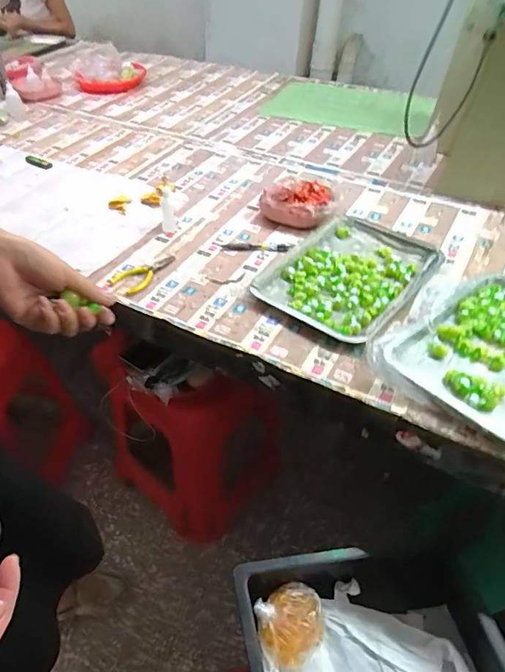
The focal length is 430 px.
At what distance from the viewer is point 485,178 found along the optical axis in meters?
1.183

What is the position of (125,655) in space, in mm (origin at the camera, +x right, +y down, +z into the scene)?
(-305, 771, 913)

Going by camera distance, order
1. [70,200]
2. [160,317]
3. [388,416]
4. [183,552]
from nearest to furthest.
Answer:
[388,416], [160,317], [70,200], [183,552]

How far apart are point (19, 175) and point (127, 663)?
123.9cm

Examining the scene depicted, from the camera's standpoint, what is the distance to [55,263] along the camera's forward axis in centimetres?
37.6

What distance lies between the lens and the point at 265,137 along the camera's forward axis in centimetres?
127.3

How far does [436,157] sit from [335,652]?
1.108 metres

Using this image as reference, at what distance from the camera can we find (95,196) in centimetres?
100.8

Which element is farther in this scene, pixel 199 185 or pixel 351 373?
pixel 199 185

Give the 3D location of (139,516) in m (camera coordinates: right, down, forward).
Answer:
(-0.336, 0.534, 1.183)

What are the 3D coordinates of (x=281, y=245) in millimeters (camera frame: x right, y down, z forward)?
(51, -165, 855)

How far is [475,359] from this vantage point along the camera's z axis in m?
0.642

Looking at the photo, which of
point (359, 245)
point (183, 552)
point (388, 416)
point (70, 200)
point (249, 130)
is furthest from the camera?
point (249, 130)

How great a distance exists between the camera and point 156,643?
0.940 meters

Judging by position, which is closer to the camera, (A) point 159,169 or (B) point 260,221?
(B) point 260,221

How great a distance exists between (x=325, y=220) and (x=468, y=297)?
0.298 m

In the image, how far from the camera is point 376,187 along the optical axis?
3.458 feet

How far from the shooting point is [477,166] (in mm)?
1165

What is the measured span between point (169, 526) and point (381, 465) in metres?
0.697

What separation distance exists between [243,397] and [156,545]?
55.2cm

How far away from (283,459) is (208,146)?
1022 millimetres

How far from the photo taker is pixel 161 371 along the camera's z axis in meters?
0.865
